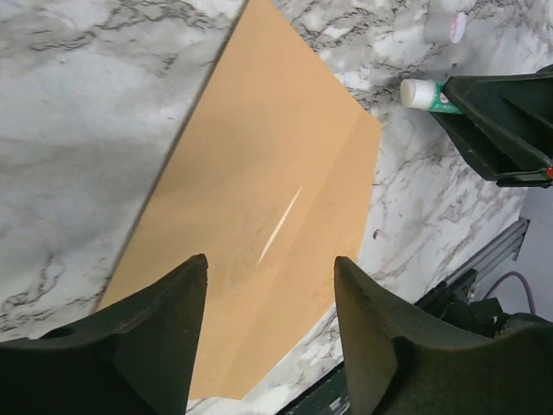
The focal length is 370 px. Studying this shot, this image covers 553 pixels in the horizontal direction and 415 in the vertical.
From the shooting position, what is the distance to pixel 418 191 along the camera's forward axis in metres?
0.345

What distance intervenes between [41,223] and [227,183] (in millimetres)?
85

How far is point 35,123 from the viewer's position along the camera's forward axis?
0.431 ft

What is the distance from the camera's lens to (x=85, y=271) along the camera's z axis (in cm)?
16.2

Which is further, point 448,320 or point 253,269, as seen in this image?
point 448,320

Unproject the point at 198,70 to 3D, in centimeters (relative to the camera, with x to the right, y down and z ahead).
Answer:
(-3.4, -6.0, 16.4)

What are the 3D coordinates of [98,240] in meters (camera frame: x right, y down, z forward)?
(-0.077, 0.015, 0.161)

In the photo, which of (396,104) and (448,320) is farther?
(448,320)

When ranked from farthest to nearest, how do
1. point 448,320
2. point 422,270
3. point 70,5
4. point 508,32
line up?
1. point 448,320
2. point 422,270
3. point 508,32
4. point 70,5

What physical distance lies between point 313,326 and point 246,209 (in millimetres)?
146

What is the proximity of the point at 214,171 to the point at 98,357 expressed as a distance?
132 mm

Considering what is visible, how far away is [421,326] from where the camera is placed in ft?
0.257

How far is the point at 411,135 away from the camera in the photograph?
0.993ft

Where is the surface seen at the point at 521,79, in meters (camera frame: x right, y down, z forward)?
(0.155, -0.081, 0.228)

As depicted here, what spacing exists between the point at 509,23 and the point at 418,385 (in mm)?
413

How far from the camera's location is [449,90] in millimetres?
228

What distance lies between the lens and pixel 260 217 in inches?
8.61

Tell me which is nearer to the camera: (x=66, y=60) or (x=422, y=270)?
(x=66, y=60)

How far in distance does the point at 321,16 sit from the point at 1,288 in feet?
0.638

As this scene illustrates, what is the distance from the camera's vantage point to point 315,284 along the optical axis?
28.4cm

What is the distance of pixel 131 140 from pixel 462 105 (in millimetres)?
197

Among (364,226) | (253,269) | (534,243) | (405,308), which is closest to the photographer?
(405,308)

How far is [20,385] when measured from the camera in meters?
0.048
